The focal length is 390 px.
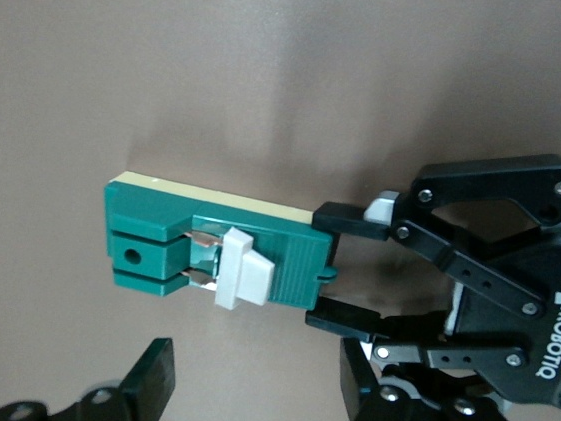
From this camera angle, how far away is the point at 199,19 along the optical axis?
17.9 cm

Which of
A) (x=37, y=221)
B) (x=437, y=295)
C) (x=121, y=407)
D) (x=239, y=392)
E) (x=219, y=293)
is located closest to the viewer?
(x=121, y=407)

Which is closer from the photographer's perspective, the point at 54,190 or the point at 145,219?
the point at 145,219

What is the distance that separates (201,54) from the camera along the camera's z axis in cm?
18.4

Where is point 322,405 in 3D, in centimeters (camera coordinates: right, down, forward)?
(2.9, 13.5, 26.4)

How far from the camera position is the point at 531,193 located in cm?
14.7

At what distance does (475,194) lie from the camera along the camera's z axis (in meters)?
0.16

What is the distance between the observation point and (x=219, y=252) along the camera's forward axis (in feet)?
0.61

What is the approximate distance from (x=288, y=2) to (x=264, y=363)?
213 mm

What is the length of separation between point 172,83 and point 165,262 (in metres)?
0.09

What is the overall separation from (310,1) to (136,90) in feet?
0.31

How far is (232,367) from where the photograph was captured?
0.26 m

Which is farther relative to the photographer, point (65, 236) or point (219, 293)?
point (65, 236)

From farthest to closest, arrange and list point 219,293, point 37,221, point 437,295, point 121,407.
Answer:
point 37,221, point 437,295, point 219,293, point 121,407

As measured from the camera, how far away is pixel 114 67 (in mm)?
195

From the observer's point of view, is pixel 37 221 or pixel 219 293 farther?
pixel 37 221

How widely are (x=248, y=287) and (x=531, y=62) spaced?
15.6 cm

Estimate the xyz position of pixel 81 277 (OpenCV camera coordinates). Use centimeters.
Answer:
(-13.3, 4.5, 25.6)

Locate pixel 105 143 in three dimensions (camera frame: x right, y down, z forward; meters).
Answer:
(-0.096, -0.037, 0.213)

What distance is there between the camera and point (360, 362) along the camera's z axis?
0.13m

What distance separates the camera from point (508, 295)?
6.19 inches

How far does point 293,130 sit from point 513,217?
0.12 m

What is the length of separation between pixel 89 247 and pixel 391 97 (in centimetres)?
19.9
